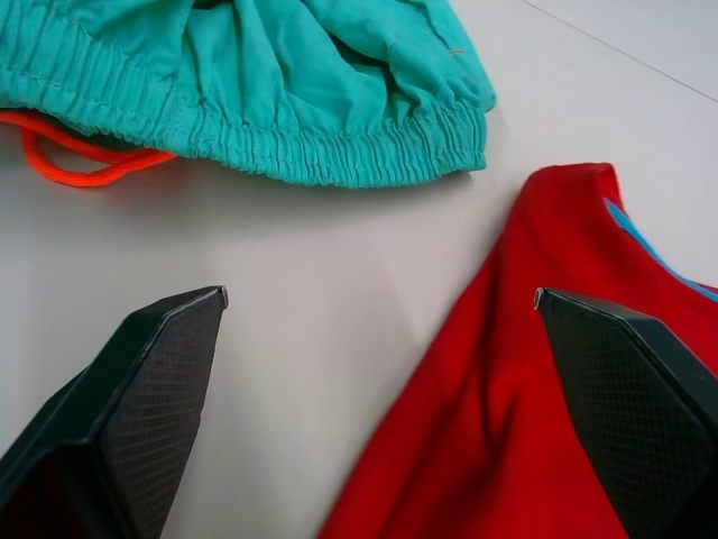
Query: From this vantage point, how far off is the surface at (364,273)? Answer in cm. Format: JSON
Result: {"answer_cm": 15.4}
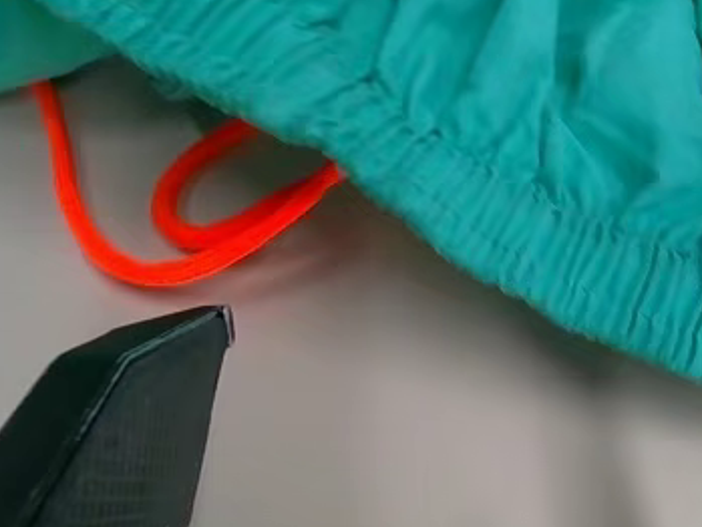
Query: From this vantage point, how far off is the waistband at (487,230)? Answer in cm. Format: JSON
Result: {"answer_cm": 13.0}
